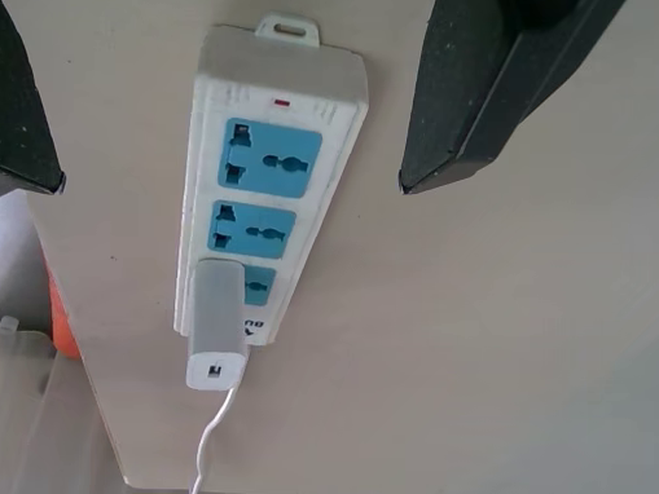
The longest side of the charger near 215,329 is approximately 5.8 centimetres.
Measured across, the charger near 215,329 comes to 2.0 centimetres.
